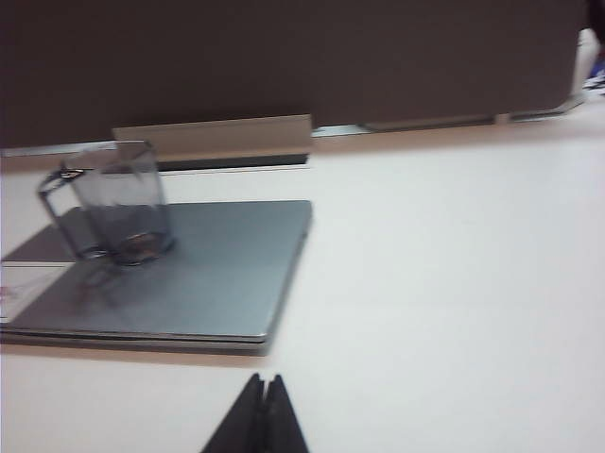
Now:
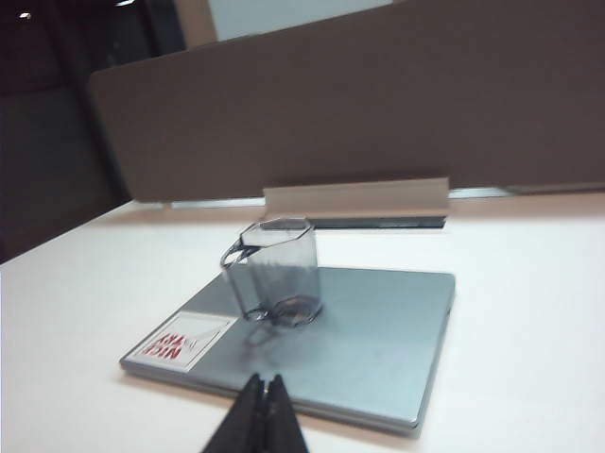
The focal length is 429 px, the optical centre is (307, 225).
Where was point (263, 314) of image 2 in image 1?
[99, 253]
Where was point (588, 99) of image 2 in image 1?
[433, 34]
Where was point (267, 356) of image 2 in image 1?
[106, 296]
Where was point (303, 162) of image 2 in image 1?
[159, 99]
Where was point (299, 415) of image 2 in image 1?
[141, 350]
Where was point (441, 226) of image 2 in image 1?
[304, 162]
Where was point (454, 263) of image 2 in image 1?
[314, 194]
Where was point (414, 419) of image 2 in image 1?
[263, 333]
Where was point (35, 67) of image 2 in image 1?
out of view
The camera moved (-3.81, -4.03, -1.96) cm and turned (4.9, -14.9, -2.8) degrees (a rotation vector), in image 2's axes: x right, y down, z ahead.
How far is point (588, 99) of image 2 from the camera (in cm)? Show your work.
In image 1: (433, 34)
Lens distortion: small
With the camera's turn undone = (433, 34) rotated by (-4.9, 14.9, 2.8) degrees = (570, 66)
Disparity in y = 66 − 99 = -33 px
Pixels from centre = 66 − 225 = -159 px
Depth = (focal length × move down − pixels from centre × move ahead) / disparity = (429 × (-4.03) − (-159) × (-1.96)) / (-33) = (-1728.87 − 311.64) / (-33) = -2040.51 / (-33) = 61.8 cm
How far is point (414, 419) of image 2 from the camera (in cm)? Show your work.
In image 1: (263, 333)
Lens distortion: small
With the camera's turn undone = (263, 333) rotated by (-4.9, 14.9, 2.8) degrees = (369, 374)
Disparity in x = 369 − 414 = -45 px
Pixels from centre = 369 − 307 = 62 px
Depth = (focal length × move right − pixels from centre × move ahead) / disparity = (429 × (-3.81) − 62 × (-1.96)) / (-45) = (-1634.49 − (-121.52)) / (-45) = -1512.97 / (-45) = 33.6 cm
